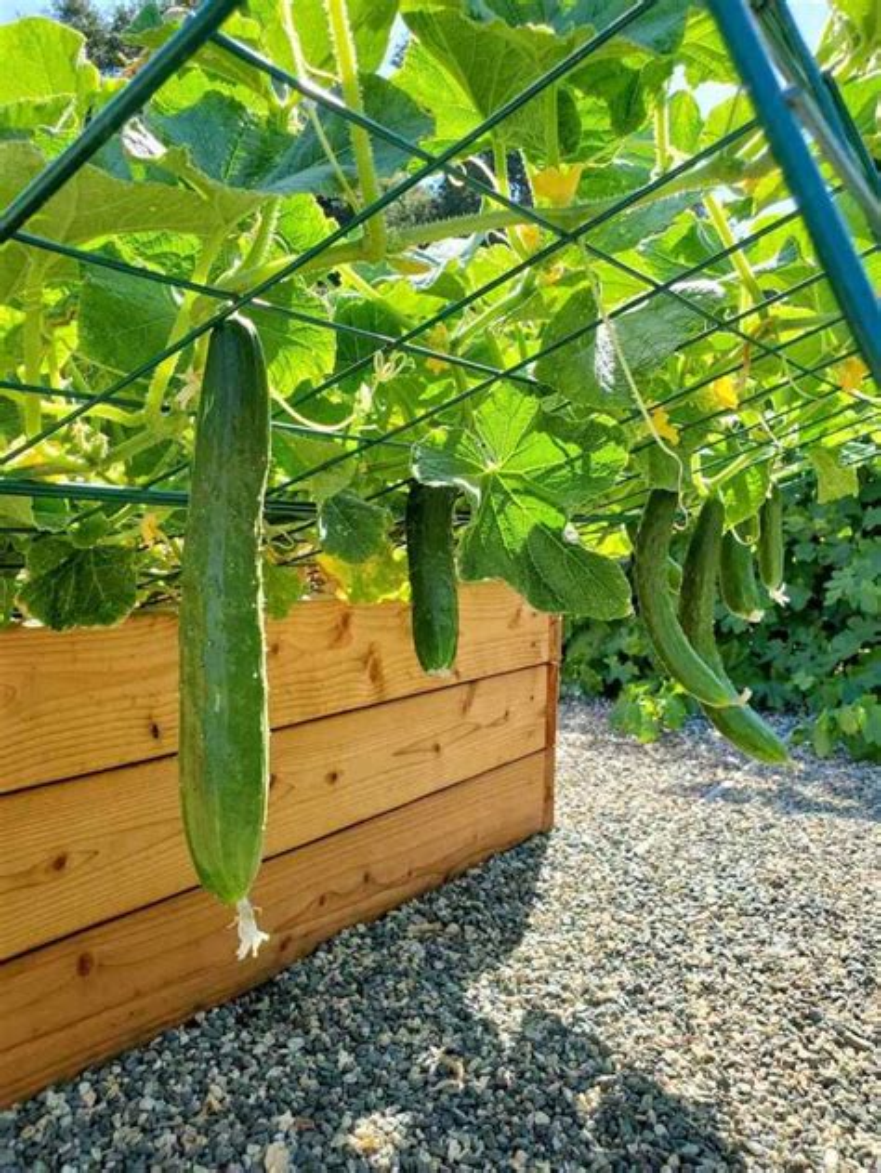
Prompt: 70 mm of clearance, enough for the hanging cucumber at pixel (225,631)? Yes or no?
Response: Yes.

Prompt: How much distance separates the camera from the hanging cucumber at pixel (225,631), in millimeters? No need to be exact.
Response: 730 mm.

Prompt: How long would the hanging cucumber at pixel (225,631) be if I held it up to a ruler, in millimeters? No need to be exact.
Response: 297 mm.

